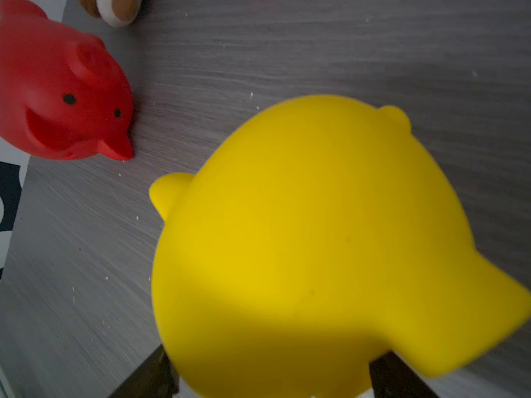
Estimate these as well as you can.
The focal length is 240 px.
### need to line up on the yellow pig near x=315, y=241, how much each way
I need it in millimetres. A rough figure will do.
8 mm right, then 54 mm up

